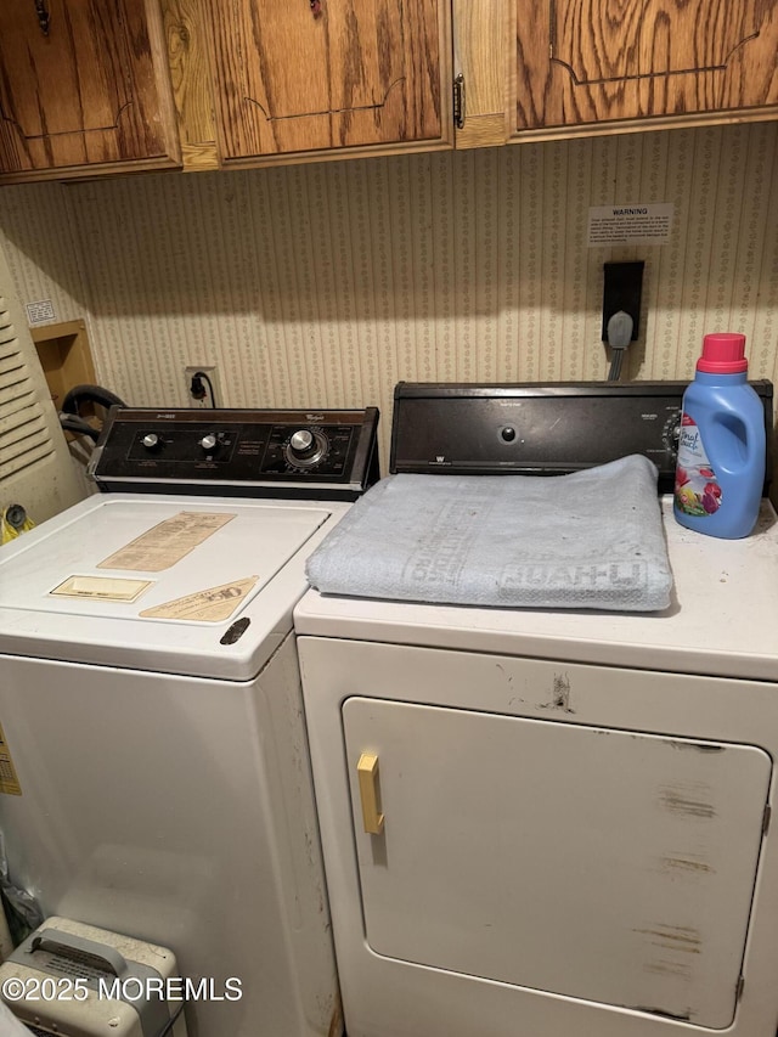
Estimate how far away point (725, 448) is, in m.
1.11
